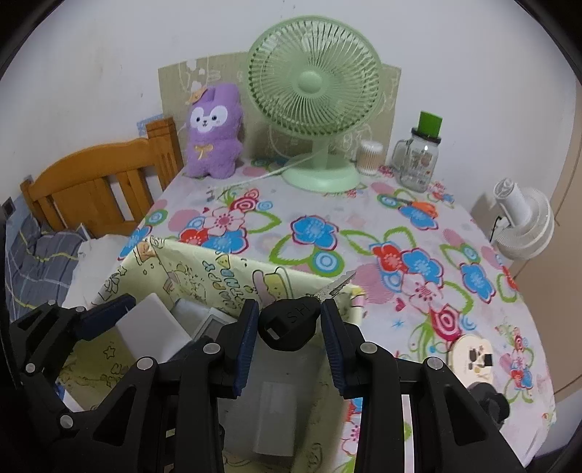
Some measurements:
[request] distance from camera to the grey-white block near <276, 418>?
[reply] 11.9 cm.
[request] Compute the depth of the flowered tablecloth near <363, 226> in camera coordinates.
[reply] 35.0 cm.
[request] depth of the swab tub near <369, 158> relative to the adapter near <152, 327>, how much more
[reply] 35.4 cm.
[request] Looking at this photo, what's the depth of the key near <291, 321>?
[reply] 11.3 cm.
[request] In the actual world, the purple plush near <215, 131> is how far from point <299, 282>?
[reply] 39.8 cm.
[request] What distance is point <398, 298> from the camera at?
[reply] 24.9 cm.
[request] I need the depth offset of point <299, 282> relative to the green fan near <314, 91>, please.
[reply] -10.2 cm.
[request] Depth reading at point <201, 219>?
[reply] 35.7 cm.
